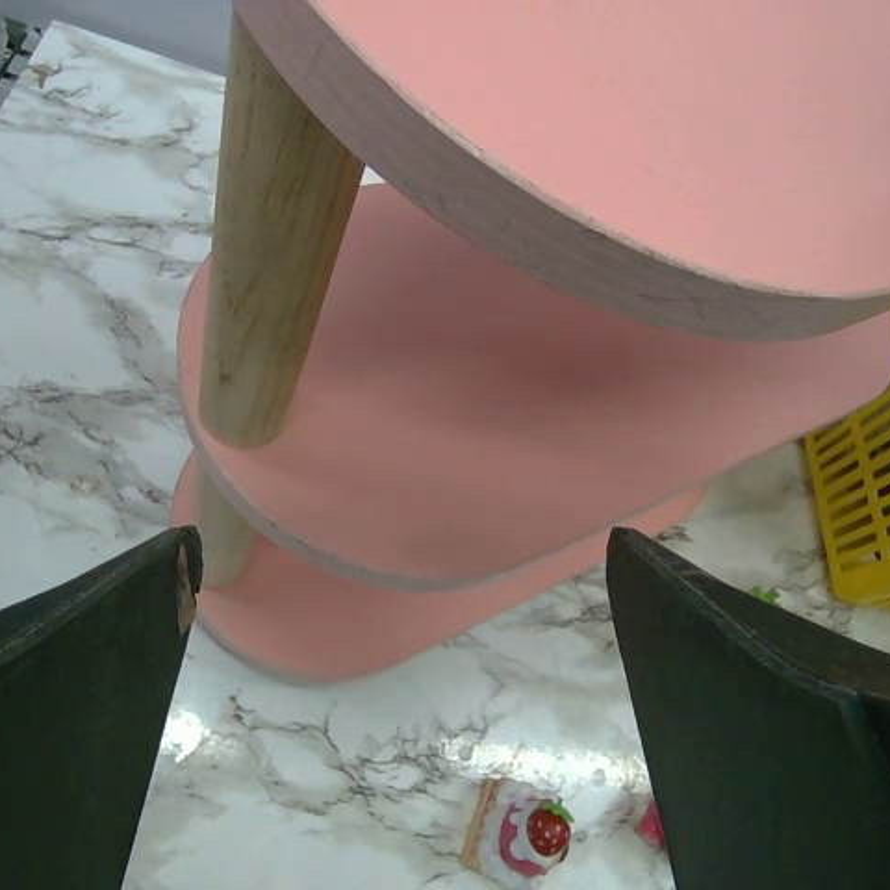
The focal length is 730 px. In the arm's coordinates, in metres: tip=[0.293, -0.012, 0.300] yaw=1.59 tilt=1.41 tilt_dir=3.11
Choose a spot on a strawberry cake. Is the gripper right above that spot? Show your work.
Strawberry cake: pixel (534, 833)
Where the gripper would land: (252, 744)
Error right in the picture ≈ 0.132 m
Error up in the picture ≈ -0.043 m
Picture right, in the arm's axes = (cos(yaw), sin(yaw)) = (cos(1.59), sin(1.59)) = (-0.019, 1.000)
Picture up, in the arm's axes = (-sin(yaw), cos(yaw)) = (-1.000, -0.019)
Move = error right × picture right + error up × picture up = 0.132 × (-0.019, 1.000) + (-0.043) × (-1.000, -0.019) = (0.040, 0.133) m
Goal = tip + move = (0.293, -0.012) + (0.040, 0.133) = (0.333, 0.121) m
Distance to move = √(0.040² + 0.133²) = 0.139 m
Lined up (within 0.02 m)? 0.139 ≥ 0.02, so no
